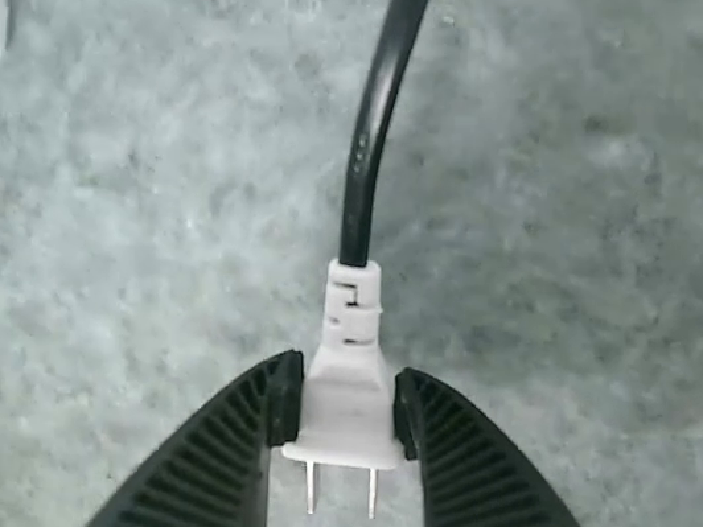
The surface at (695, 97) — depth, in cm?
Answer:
11.7 cm
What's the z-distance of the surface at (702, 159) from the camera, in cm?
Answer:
11.7 cm
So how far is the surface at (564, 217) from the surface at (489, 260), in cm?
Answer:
1.9 cm
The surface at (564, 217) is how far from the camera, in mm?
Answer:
127 mm
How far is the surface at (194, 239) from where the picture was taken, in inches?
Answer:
6.3 in
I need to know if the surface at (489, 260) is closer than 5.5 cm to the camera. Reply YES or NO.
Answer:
NO
